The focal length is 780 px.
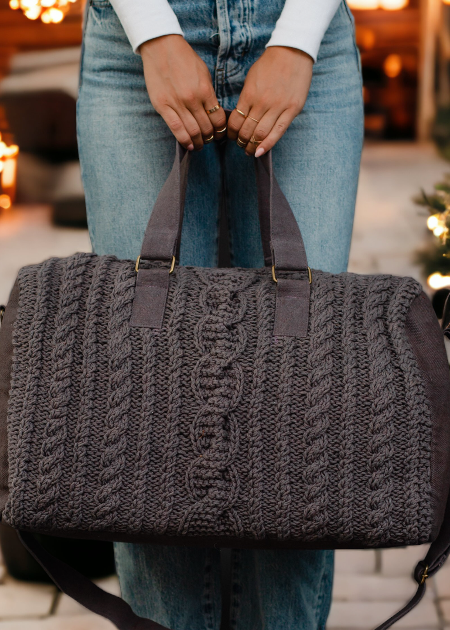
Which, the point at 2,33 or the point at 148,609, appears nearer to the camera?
the point at 148,609

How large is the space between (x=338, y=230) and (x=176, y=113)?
0.31 meters

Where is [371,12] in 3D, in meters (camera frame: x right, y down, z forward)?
(1.70, -3.50, 9.17)

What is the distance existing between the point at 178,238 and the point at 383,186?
506cm

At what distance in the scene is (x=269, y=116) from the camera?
1069mm

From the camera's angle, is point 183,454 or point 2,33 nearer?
point 183,454

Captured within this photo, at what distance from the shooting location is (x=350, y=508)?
962mm

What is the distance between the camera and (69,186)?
381 centimetres

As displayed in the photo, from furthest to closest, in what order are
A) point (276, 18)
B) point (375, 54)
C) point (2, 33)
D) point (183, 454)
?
point (375, 54) > point (2, 33) > point (276, 18) > point (183, 454)

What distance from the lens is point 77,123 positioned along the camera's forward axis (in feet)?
4.04

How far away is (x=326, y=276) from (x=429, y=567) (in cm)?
43

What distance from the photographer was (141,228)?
3.88ft

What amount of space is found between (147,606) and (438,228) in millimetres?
1036

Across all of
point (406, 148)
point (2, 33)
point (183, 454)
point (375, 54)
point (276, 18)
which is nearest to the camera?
point (183, 454)

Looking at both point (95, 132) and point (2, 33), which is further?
point (2, 33)

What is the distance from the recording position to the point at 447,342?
3.57 meters

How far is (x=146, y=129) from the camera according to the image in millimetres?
1157

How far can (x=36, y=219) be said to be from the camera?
12.9 feet

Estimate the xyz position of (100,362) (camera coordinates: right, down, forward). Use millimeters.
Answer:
(-161, 62, 1006)

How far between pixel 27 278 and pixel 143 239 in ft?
0.55

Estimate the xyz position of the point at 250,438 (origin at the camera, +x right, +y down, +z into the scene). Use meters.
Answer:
(0.03, 0.16, 0.98)

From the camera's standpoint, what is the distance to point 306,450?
97 centimetres

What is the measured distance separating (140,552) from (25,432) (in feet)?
1.08
